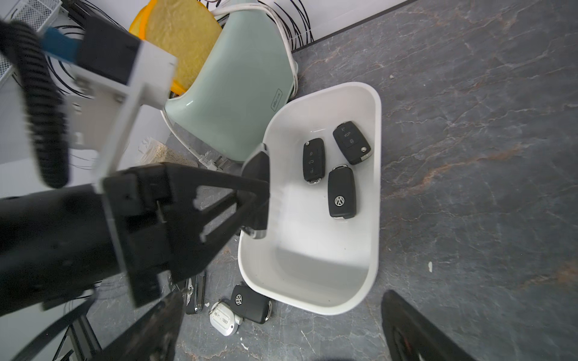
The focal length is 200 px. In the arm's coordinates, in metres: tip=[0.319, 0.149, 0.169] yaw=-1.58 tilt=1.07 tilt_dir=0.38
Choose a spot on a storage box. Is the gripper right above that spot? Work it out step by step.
Storage box: at (312, 265)
Going straight down, the gripper lands at: (352, 295)
Offset right in the picture: about -0.066 m
Offset up in the picture: about 0.030 m
Picture right, in the arm's axes = (cos(yaw), sin(yaw)) = (cos(-1.58), sin(-1.58)) = (-0.009, -1.000)
Picture up, in the arm's axes = (-sin(yaw), cos(yaw)) = (1.000, -0.009)
Move = offset right * picture right + offset up * picture up = -0.066 * (-0.009, -1.000) + 0.030 * (1.000, -0.009) = (0.031, 0.066) m
Target = tip + move = (0.319, 0.149) + (0.031, 0.066) = (0.350, 0.215) m
Length of the move = sqrt(0.031^2 + 0.066^2) = 0.073 m
Lined up (within 0.02 m)? 0.073 >= 0.02, so no
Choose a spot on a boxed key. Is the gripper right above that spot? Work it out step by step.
Boxed key: at (341, 192)
Going straight down, the gripper lands at: (352, 295)
Offset right in the picture: about -0.012 m
Offset up in the picture: about 0.108 m
Picture right, in the arm's axes = (cos(yaw), sin(yaw)) = (cos(-1.58), sin(-1.58)) = (-0.009, -1.000)
Picture up, in the arm's axes = (-sin(yaw), cos(yaw)) = (1.000, -0.009)
Move = offset right * picture right + offset up * picture up = -0.012 * (-0.009, -1.000) + 0.108 * (1.000, -0.009) = (0.108, 0.011) m
Target = tip + move = (0.319, 0.149) + (0.108, 0.011) = (0.427, 0.160) m
Length of the move = sqrt(0.108^2 + 0.011^2) = 0.109 m
Lined up (within 0.02 m)? 0.109 >= 0.02, so no
